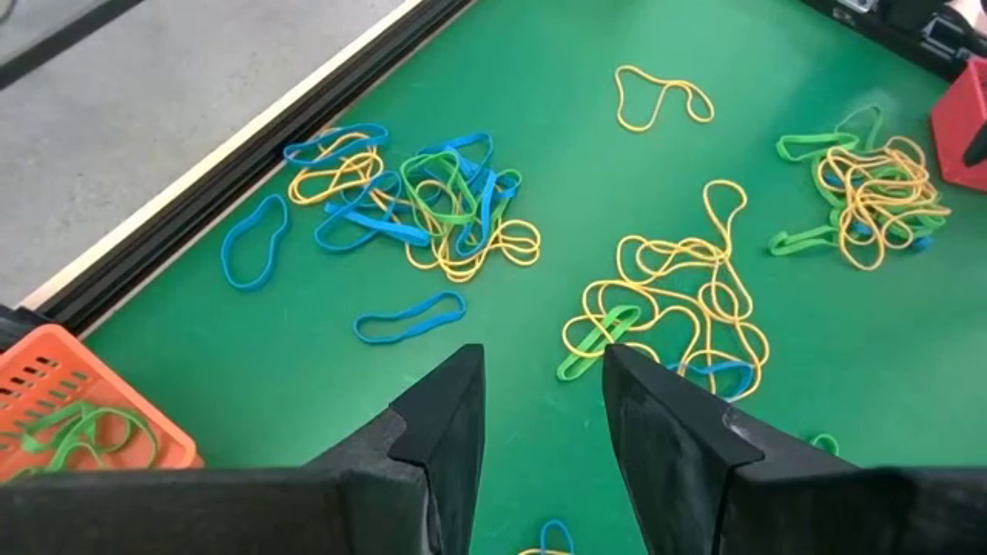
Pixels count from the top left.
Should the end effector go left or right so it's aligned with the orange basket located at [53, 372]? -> Left
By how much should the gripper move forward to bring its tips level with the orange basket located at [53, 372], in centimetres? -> 14.3 centimetres
